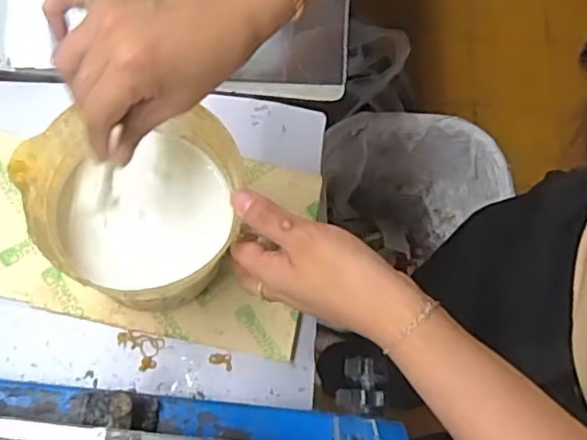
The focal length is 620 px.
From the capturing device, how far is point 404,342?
1.091ft

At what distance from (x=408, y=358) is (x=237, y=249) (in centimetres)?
13.0

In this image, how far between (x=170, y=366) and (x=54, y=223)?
0.548 feet

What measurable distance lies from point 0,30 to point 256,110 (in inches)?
10.64

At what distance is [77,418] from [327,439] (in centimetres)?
19.6

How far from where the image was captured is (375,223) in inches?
50.01

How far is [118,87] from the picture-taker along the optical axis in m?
0.308

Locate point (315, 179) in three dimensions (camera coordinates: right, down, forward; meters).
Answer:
(0.018, -0.039, 0.592)

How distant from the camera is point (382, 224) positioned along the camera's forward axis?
1.273 m

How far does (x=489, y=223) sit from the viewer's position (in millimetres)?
607

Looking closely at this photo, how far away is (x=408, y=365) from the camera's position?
0.337m

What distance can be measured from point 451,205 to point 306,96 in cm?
62.4

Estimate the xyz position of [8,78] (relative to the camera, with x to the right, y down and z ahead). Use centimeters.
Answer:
(-28.2, -14.1, 57.8)

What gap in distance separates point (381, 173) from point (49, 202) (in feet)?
3.043

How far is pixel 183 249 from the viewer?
0.475 m

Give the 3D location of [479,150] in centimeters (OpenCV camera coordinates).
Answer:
(30.5, -11.7, 107.6)

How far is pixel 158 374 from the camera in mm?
513

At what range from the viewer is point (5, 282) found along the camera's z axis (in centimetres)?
51.0
